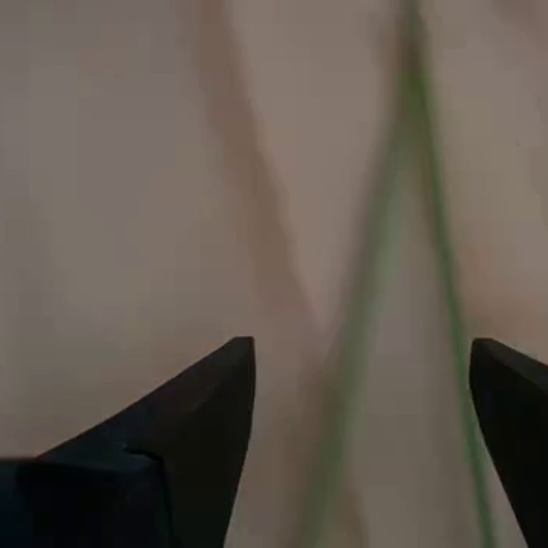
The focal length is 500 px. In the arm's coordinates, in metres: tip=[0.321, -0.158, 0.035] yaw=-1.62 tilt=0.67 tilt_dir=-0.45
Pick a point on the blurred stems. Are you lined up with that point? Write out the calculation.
Blurred stems: pixel (370, 305)
Spot straight below the gripper: (323, 374)
Error right in the image ≈ 0.015 m
Error up in the image ≈ 0.021 m
Image right, in the arm's axes = (cos(yaw), sin(yaw)) = (cos(-1.62), sin(-1.62)) = (-0.049, -0.999)
Image up, in the arm's axes = (-sin(yaw), cos(yaw)) = (0.999, -0.049)
Move = error right * image right + error up * image up = 0.015 * (-0.049, -0.999) + 0.021 * (0.999, -0.049) = (0.020, -0.016) m
New position = tip + move = (0.321, -0.158) + (0.020, -0.016) = (0.341, -0.174) m
Length of the move = sqrt(0.020^2 + (-0.016)^2) = 0.026 m
Lined up (within 0.02 m)? 0.026 >= 0.02, so no
